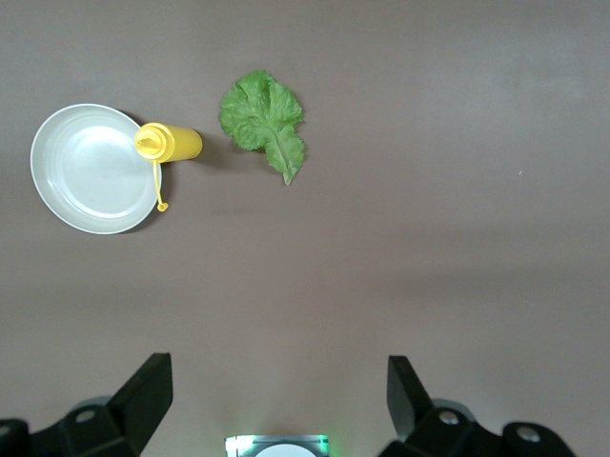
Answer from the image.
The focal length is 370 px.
How far does the camera sit from the yellow mustard bottle @ 172,143? Report lengths in m. Digits only. 0.450
which one is more distant the point at 370,309 or the point at 310,51 point at 370,309
What distance separates the beige plate @ 86,168 from the camera? Report lengths in m. Digits only. 0.589
Depth to the lettuce leaf @ 265,119, please. Report lengths in m. Digits only. 0.561
What distance separates the point at 134,300 from the camera? Report lengths in m. Digits only. 0.651
